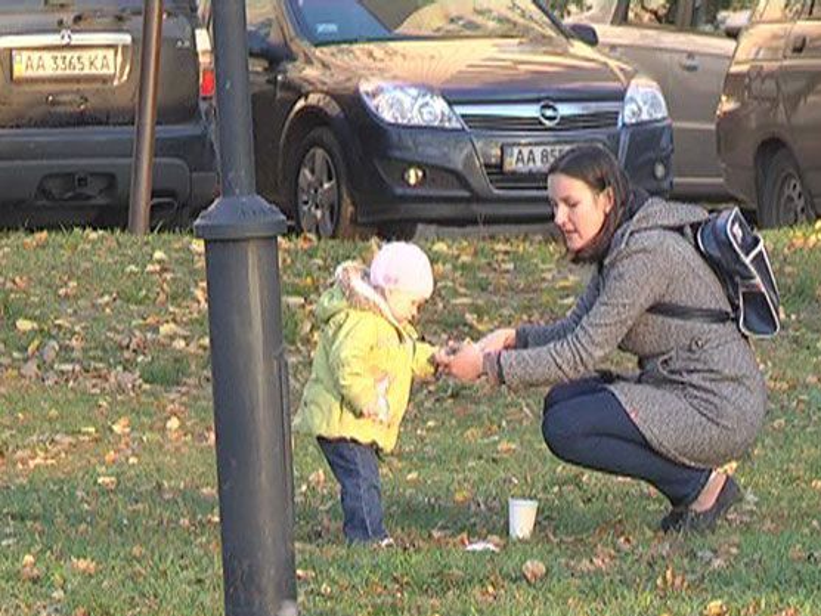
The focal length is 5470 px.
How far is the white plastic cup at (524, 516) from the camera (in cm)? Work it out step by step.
Endpoints: (522, 497), (522, 540)
Physical size: about 12.4 cm
Size in the image = 540 - 497 = 43 px
Distance = focal length * physical size / size in the image = 5470 * 12.4 / 43 = 1577.4 cm
